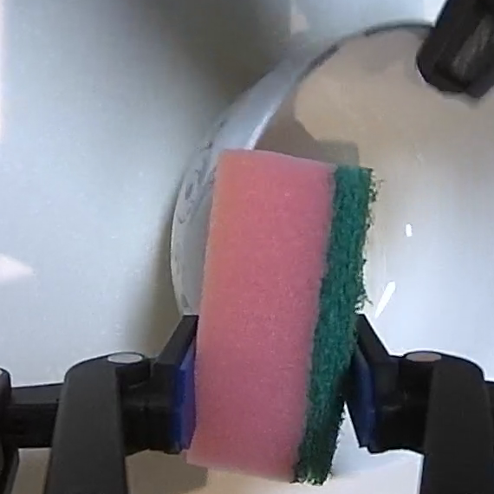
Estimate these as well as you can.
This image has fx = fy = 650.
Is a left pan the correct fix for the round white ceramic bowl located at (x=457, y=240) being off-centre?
no
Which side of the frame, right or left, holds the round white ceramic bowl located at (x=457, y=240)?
right
